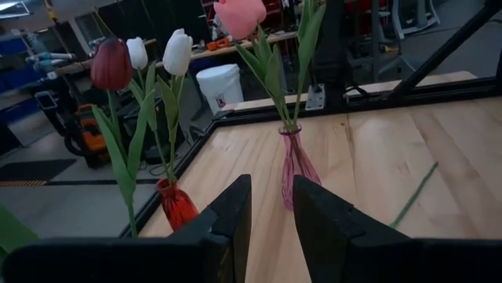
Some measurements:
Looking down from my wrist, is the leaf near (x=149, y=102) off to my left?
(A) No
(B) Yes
B
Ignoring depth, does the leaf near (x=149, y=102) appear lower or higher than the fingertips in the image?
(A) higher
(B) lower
A
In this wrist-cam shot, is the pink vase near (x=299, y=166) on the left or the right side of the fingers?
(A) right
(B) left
A
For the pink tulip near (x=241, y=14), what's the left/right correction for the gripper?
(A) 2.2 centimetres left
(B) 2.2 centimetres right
A
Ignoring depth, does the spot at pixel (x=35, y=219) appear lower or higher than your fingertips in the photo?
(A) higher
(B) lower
B
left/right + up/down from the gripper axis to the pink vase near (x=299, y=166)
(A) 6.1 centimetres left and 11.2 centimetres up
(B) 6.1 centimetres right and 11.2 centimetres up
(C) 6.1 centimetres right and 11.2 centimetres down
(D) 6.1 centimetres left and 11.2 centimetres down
C
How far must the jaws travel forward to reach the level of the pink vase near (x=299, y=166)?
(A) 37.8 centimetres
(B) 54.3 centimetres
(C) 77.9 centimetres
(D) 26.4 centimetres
D
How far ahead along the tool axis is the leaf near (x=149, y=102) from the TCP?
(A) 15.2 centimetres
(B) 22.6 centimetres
A
